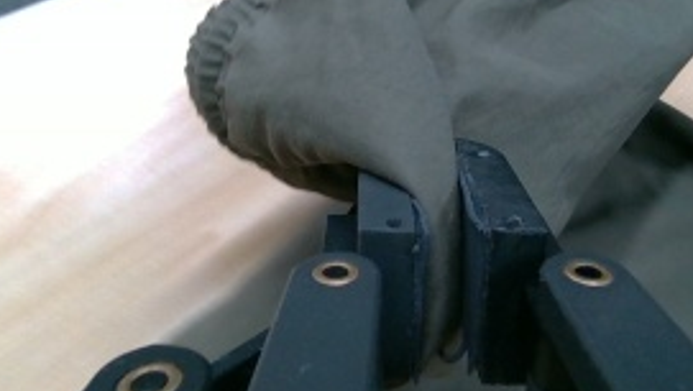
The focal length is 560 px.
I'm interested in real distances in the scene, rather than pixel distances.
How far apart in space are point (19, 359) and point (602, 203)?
0.25 m

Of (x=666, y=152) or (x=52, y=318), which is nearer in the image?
(x=52, y=318)

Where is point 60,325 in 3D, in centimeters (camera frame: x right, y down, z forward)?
(-10.6, 4.8, 21.6)

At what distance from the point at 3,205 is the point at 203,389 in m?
0.23

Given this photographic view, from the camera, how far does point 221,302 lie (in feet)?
0.74

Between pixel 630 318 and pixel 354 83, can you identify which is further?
pixel 354 83

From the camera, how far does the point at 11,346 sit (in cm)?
21.1

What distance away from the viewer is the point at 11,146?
10.29 inches

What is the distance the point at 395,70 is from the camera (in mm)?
96

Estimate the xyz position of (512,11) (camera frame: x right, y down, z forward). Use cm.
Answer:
(4.0, -4.5, 13.0)

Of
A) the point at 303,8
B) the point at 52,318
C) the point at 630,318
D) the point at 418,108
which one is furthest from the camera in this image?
the point at 52,318

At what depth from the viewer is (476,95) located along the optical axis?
0.11m

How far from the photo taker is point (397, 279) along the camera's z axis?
8.0cm

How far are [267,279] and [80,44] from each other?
176 mm

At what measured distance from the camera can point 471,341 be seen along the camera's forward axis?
0.08 m

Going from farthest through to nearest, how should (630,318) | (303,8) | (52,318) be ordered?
(52,318)
(303,8)
(630,318)

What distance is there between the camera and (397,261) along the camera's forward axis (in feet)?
0.26

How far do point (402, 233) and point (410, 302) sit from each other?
0.034 feet

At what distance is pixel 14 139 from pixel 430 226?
24.6 cm

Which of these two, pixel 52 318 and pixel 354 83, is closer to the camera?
pixel 354 83

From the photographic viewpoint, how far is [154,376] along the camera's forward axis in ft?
0.21

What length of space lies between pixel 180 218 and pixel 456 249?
183mm

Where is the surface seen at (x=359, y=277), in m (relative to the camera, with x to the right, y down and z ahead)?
(0.002, 0.010, 0.072)
